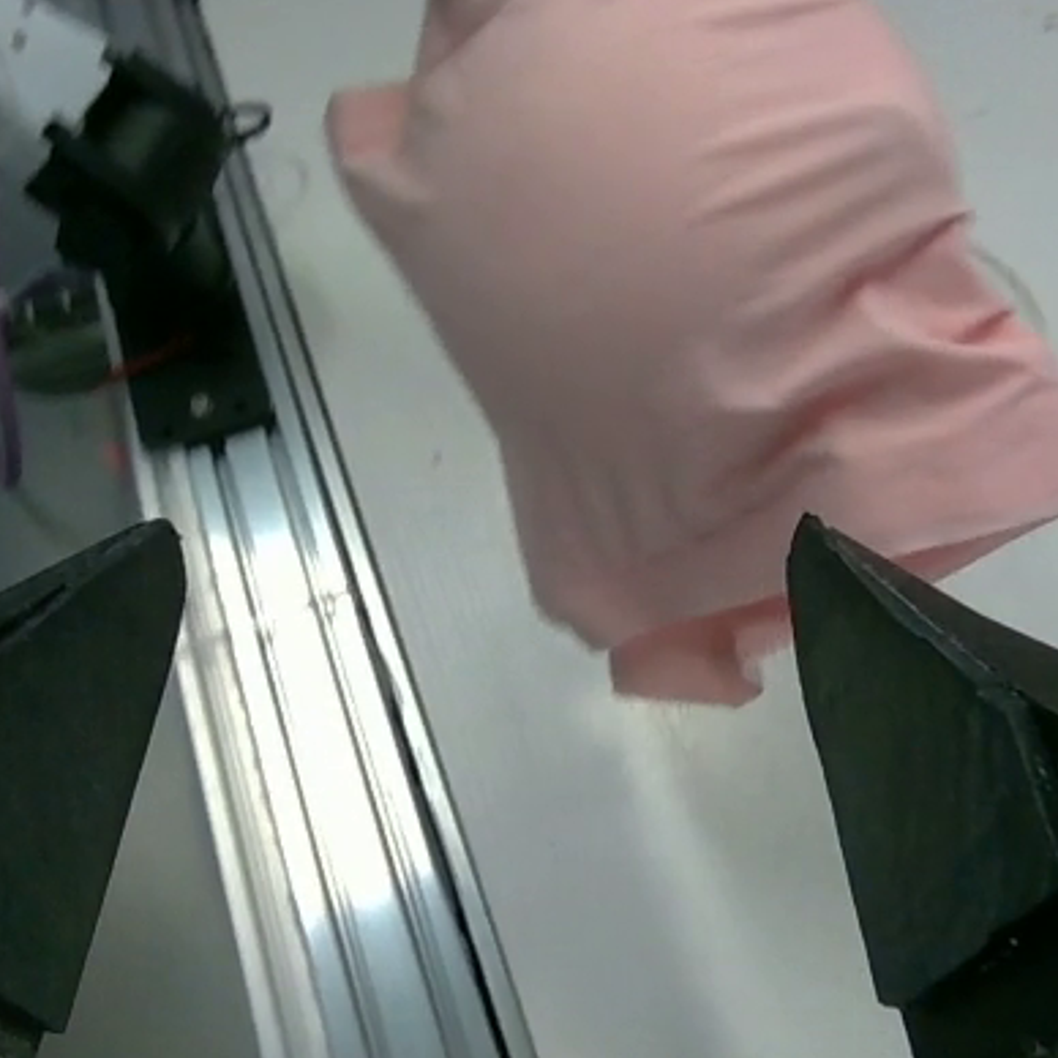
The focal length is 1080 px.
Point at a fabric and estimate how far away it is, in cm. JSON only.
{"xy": [655, 175], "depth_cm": 20.3}
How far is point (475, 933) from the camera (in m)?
0.443
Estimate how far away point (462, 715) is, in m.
0.488
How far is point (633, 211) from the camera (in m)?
0.206
